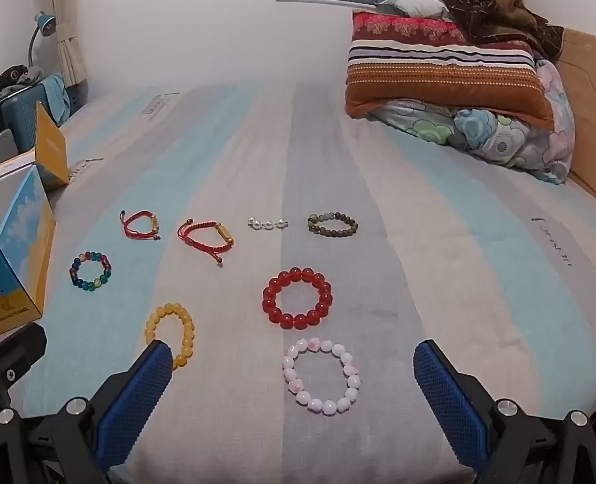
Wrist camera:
Q: distance between pixel (287, 247) and pixel (325, 280) in inches?
Answer: approx. 2.8 inches
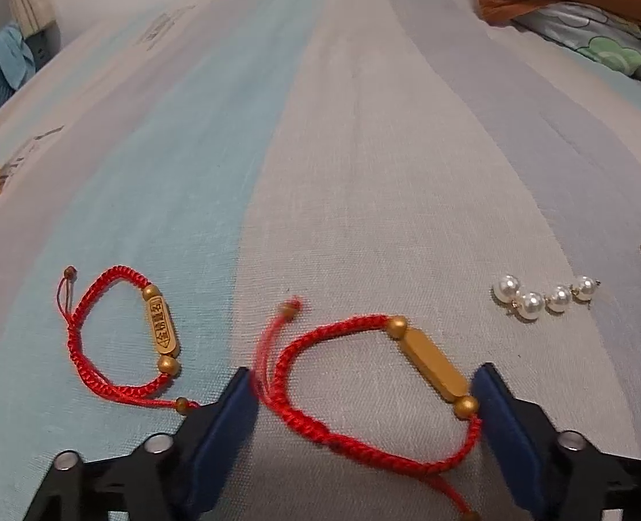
Q: distance between pixel (100, 262) and pixel (395, 19) in inches?
Answer: approx. 23.0 inches
